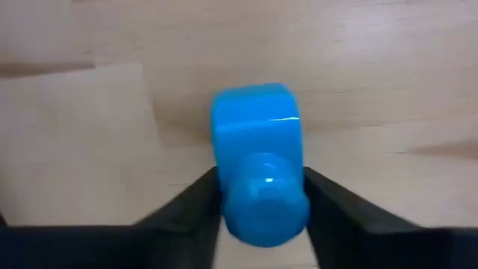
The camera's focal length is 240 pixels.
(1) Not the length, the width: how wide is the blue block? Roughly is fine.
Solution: 3 centimetres.
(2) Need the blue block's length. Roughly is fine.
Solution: 6 centimetres.
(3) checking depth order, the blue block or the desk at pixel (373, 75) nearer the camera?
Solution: The blue block.
